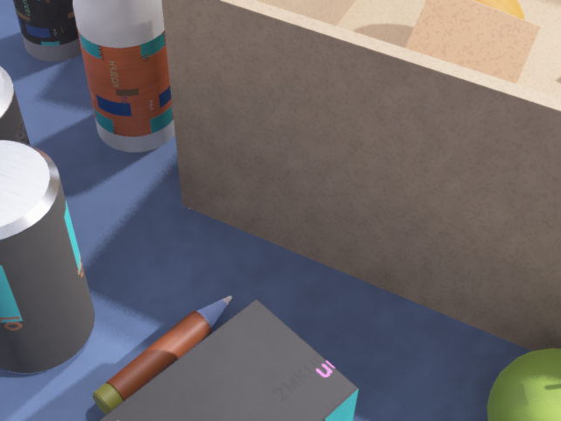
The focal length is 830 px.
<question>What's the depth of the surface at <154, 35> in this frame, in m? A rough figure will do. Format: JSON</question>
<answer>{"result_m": 0.51}</answer>
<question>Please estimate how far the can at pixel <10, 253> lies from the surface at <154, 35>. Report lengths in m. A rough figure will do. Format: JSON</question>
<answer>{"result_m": 0.19}</answer>
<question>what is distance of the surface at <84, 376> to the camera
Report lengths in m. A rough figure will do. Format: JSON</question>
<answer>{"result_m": 0.46}</answer>
